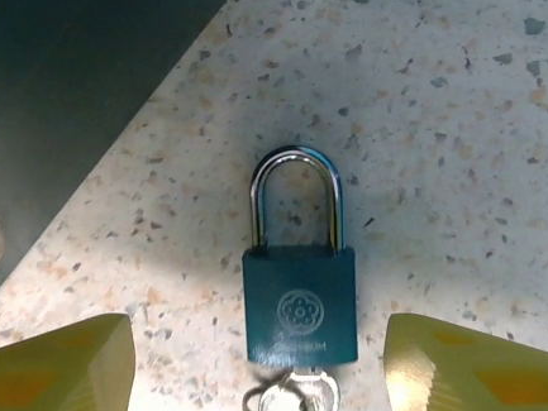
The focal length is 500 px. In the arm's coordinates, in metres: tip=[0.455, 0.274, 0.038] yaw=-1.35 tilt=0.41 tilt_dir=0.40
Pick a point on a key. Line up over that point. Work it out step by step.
Key: at (310, 397)
Where the gripper would land: (263, 311)
Gap right in the image ≈ 0.011 m
Gap up in the image ≈ -0.025 m
Image right, in the arm's axes = (cos(yaw), sin(yaw)) = (cos(-1.35), sin(-1.35)) = (0.219, -0.976)
Image up, in the arm's axes = (-sin(yaw), cos(yaw)) = (0.976, 0.219)
Move = gap right × image right + gap up × image up = 0.011 × (0.219, -0.976) + (-0.025) × (0.976, 0.219) = (-0.022, -0.016) m
New position = tip + move = (0.455, 0.274) + (-0.022, -0.016) = (0.433, 0.258) m
Length of the move = √((-0.022)² + (-0.016)²) = 0.027 m
Lined up already (within 0.02 m)? 0.027 ≥ 0.02, so no
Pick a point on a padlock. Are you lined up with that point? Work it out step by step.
Padlock: at (300, 291)
Where the gripper would land: (263, 311)
Gap right in the image ≈ 0.008 m
Gap up in the image ≈ 0.005 m
Image right, in the arm's axes = (cos(yaw), sin(yaw)) = (cos(-1.35), sin(-1.35)) = (0.219, -0.976)
Image up, in the arm's axes = (-sin(yaw), cos(yaw)) = (0.976, 0.219)
Move = gap right × image right + gap up × image up = 0.008 × (0.219, -0.976) + 0.005 × (0.976, 0.219) = (0.007, -0.007) m
New position = tip + move = (0.455, 0.274) + (0.007, -0.007) = (0.462, 0.267) m
Length of the move = √(0.007² + (-0.007)²) = 0.010 m
Lined up (within 0.02 m)? 0.010 < 0.02, so yes
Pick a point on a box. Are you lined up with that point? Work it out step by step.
Box: at (72, 10)
Where the gripper would land: (263, 311)
Gap right in the image ≈ -0.019 m
Gap up in the image ≈ 0.053 m
Image right, in the arm's axes = (cos(yaw), sin(yaw)) = (cos(-1.35), sin(-1.35)) = (0.219, -0.976)
Image up, in the arm's axes = (-sin(yaw), cos(yaw)) = (0.976, 0.219)
Move = gap right × image right + gap up × image up = -0.019 × (0.219, -0.976) + 0.053 × (0.976, 0.219) = (0.048, 0.030) m
New position = tip + move = (0.455, 0.274) + (0.048, 0.030) = (0.503, 0.304) m
Length of the move = √(0.048² + 0.030²) = 0.057 m
Lined up (within 0.02 m)? 0.057 ≥ 0.02, so no
